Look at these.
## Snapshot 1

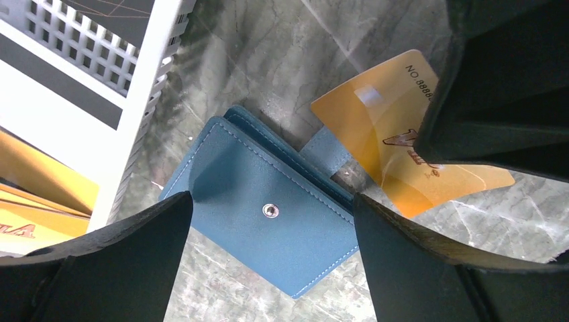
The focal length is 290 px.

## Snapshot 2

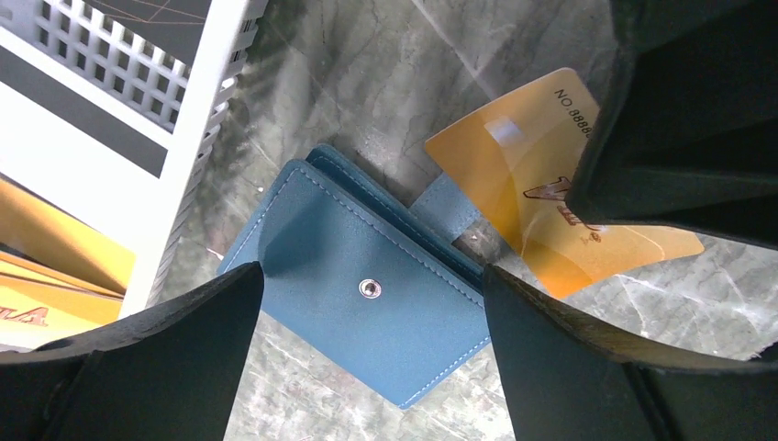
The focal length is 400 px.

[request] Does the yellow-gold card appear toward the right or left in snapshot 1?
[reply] right
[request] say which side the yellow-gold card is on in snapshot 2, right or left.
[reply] right
